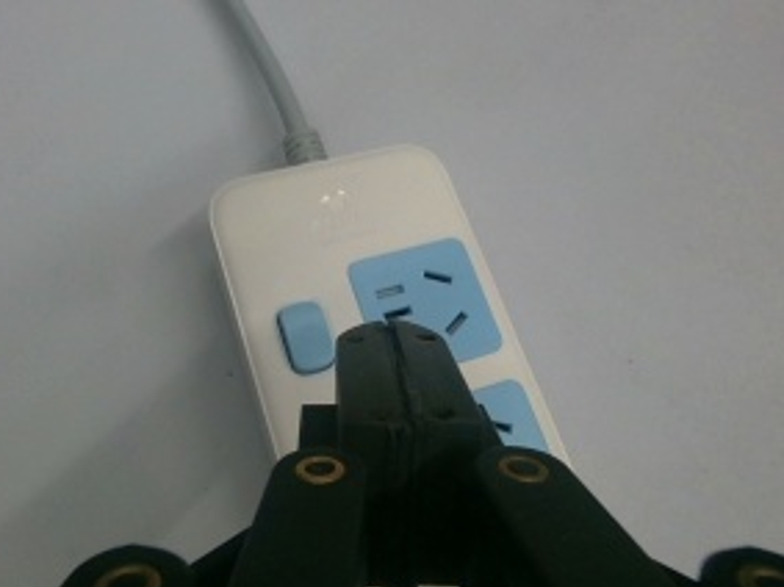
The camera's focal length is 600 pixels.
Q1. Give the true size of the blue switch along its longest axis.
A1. 1.9 cm

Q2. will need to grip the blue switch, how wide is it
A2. 1.2 cm

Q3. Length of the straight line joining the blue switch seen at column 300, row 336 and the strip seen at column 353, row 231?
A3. 3.4 cm

